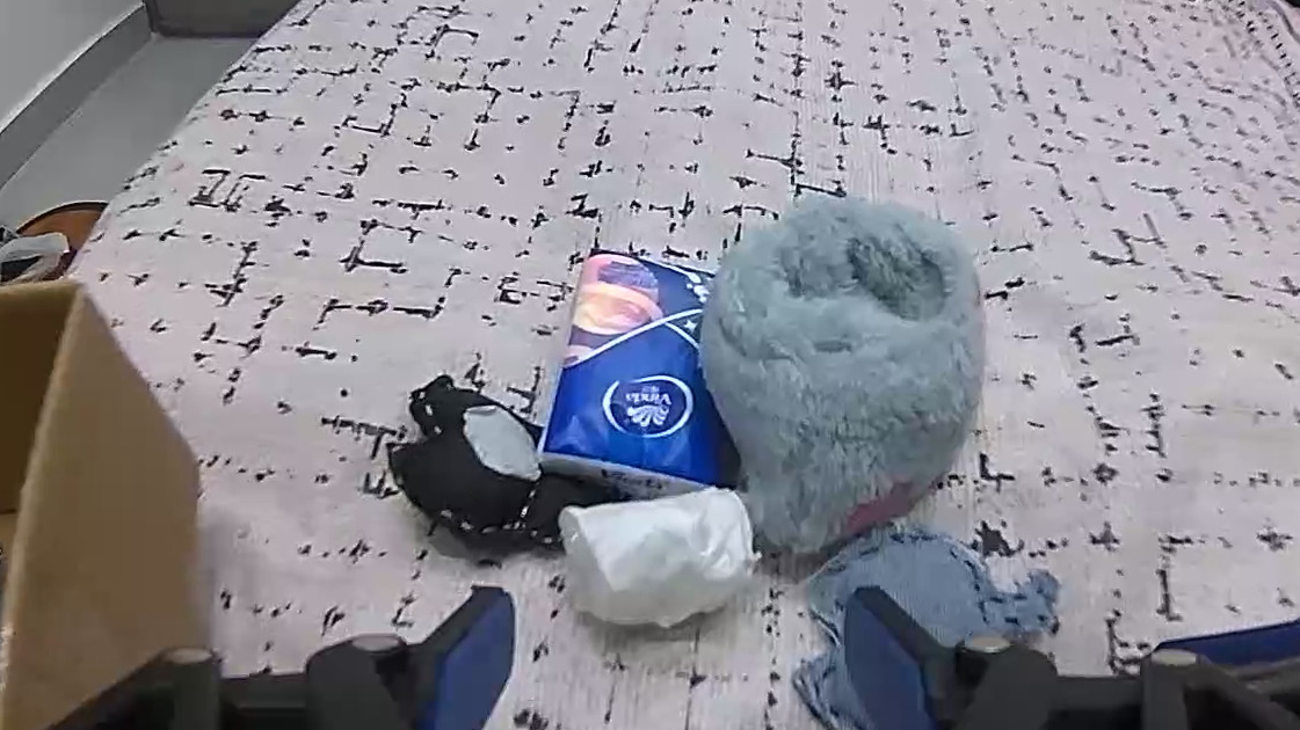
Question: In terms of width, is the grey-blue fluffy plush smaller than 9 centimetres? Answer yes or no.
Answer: yes

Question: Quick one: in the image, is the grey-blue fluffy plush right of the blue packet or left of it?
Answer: right

